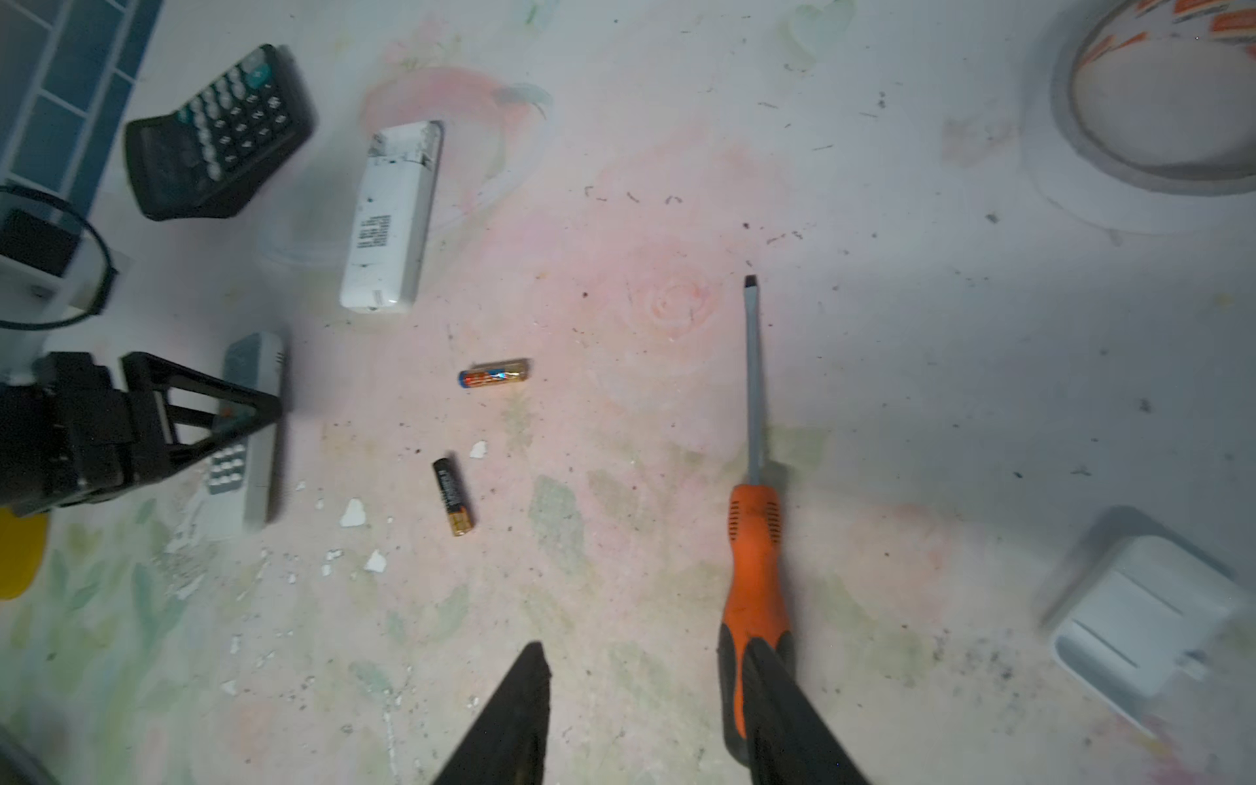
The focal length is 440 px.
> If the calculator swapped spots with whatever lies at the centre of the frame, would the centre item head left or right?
left
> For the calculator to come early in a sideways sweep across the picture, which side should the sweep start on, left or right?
left
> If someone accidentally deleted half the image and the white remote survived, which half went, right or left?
right
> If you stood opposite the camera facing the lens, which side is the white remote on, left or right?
right
